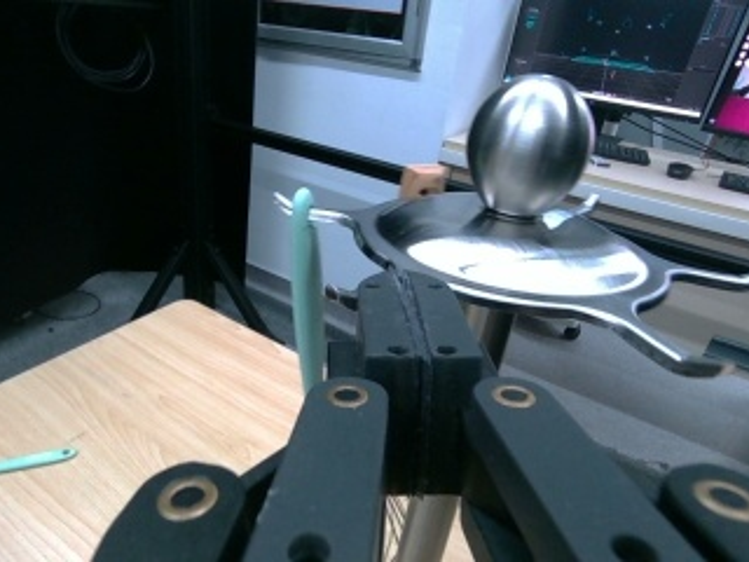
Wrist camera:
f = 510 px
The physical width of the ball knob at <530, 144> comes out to 2.9 centimetres.
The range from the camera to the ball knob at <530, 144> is 12.4 centimetres.
